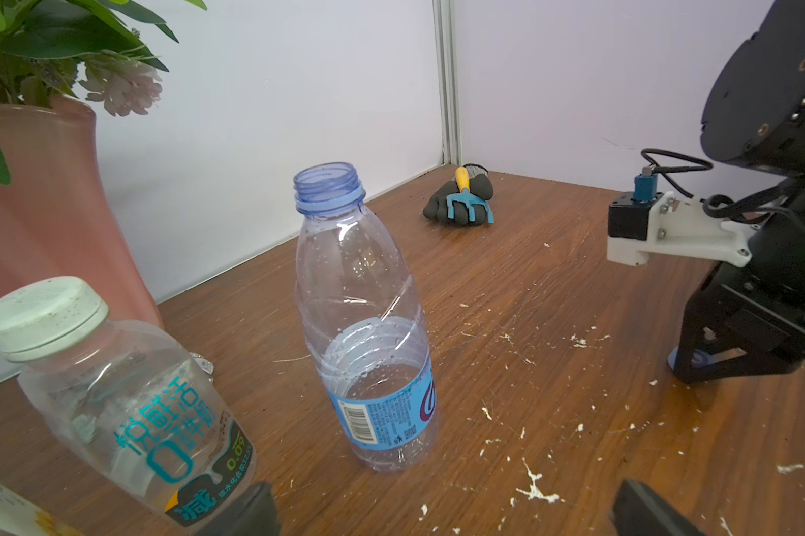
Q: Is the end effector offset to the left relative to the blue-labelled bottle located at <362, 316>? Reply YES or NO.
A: NO
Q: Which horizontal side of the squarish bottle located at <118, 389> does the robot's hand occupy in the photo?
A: right
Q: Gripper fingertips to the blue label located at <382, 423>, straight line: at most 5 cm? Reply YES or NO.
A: NO
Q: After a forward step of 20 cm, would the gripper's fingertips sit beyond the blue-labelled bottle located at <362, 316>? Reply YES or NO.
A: YES
